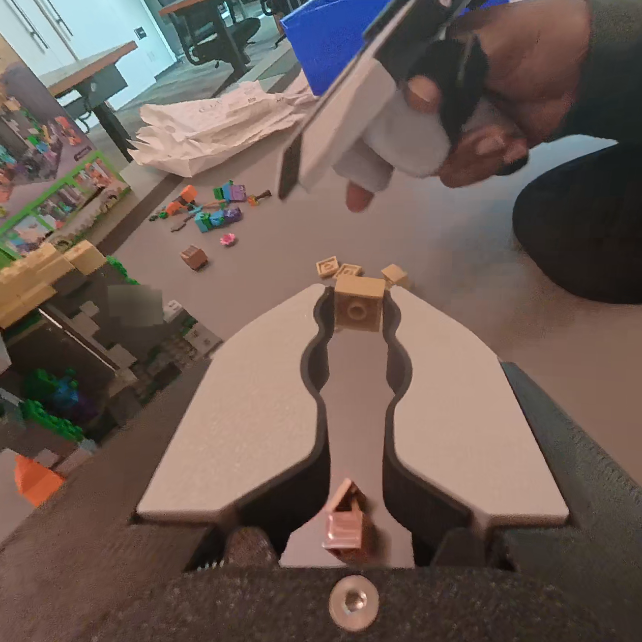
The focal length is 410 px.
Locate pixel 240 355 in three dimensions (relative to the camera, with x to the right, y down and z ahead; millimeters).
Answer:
(-18, 8, 97)

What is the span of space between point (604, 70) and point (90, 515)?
0.946 ft

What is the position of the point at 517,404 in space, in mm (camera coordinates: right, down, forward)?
(40, 17, 79)

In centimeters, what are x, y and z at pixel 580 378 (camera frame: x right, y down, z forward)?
(12.3, 2.7, 18.0)

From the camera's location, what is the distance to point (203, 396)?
8.6 cm

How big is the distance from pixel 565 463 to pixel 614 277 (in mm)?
172

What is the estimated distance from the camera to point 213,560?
0.210ft

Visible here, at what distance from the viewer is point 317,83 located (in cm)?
60.8

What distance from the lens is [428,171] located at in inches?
7.49

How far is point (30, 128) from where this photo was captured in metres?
0.513

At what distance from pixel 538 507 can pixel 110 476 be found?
2.72 inches

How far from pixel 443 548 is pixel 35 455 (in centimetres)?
23.7

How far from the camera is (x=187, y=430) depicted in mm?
79

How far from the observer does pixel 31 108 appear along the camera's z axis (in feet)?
1.689

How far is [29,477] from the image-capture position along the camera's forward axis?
0.753ft

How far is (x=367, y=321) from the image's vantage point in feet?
0.458
